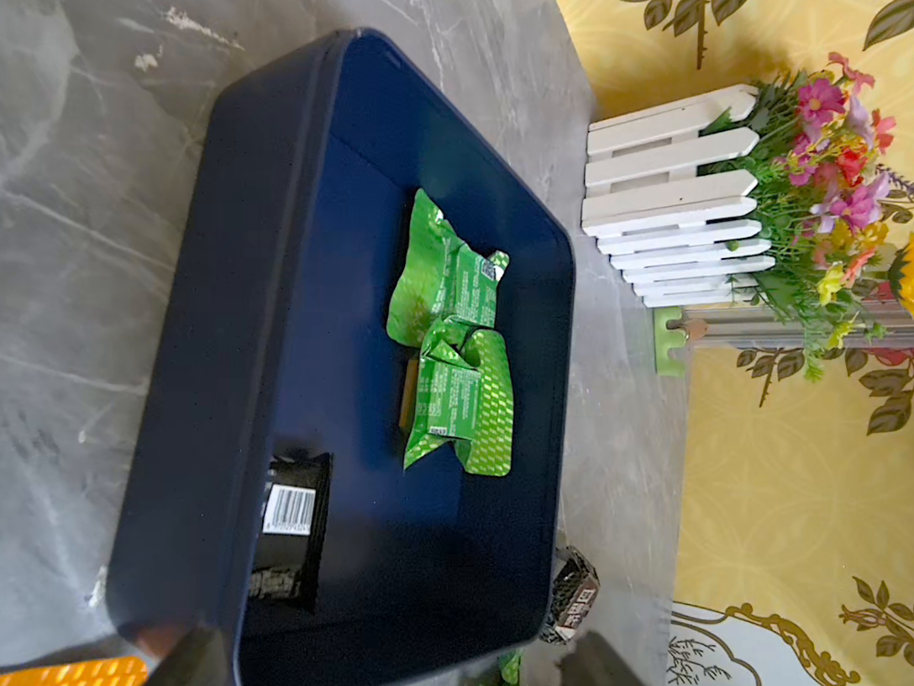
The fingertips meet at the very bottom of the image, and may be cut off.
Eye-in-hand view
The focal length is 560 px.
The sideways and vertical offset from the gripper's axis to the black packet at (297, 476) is 3.0 cm left and 4.3 cm down.
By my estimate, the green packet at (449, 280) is 28.0 cm from the camera.
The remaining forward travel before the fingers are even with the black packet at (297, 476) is 9.8 cm.
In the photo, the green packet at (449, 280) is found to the right of the gripper.
